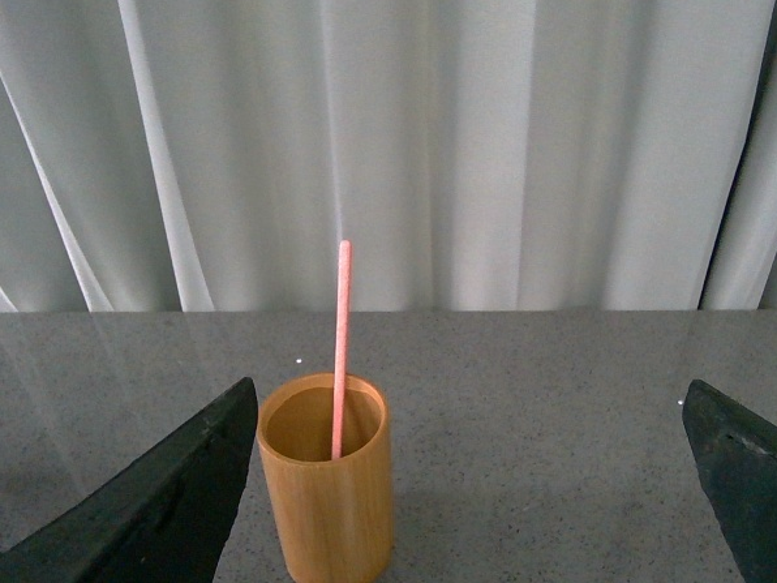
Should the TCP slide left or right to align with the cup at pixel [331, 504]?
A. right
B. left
B. left

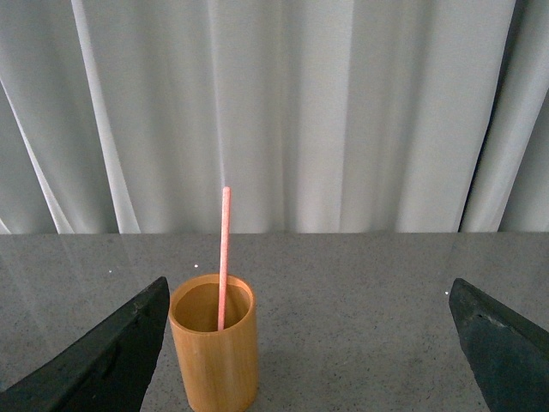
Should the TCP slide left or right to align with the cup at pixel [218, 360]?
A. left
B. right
A. left

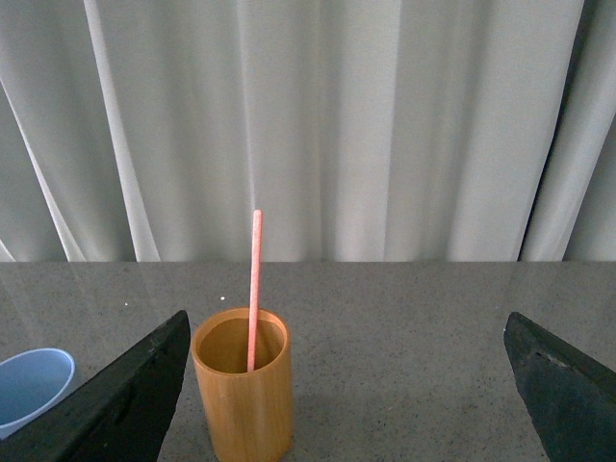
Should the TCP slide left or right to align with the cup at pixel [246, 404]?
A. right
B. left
B. left

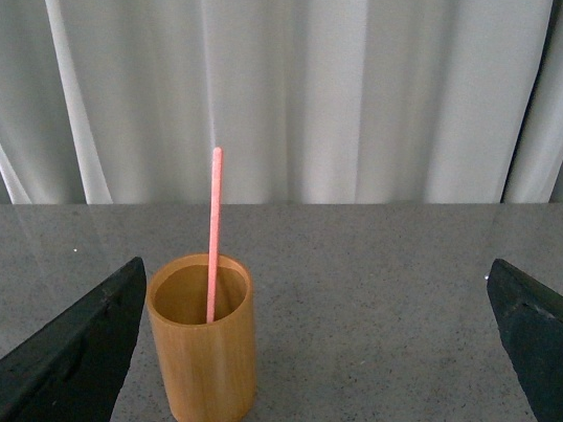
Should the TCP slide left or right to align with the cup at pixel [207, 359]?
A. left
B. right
A. left

